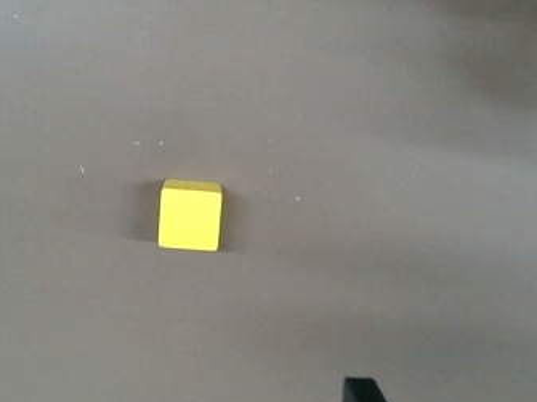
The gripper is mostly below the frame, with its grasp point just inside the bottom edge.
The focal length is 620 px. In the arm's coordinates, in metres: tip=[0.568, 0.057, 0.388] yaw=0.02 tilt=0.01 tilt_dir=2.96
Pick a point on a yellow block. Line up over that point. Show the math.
Yellow block: pixel (191, 204)
Spot straight below the gripper: (193, 192)
Gap right in the picture ≈ -0.002 m
Gap up in the picture ≈ -0.009 m
Picture right, in the arm's axes = (cos(yaw), sin(yaw)) = (cos(0.02), sin(0.02)) = (1.000, 0.020)
Picture up, in the arm's axes = (-sin(yaw), cos(yaw)) = (-0.020, 1.000)
Move = gap right × picture right + gap up × picture up = -0.002 × (1.000, 0.020) + (-0.009) × (-0.020, 1.000) = (-0.002, -0.009) m
Goal = tip + move = (0.568, 0.057) + (-0.002, -0.009) = (0.566, 0.048) m
Length of the move = √((-0.002)² + (-0.009)²) = 0.009 m
Already lined up (within 0.02 m)? 0.009 < 0.02, so yes
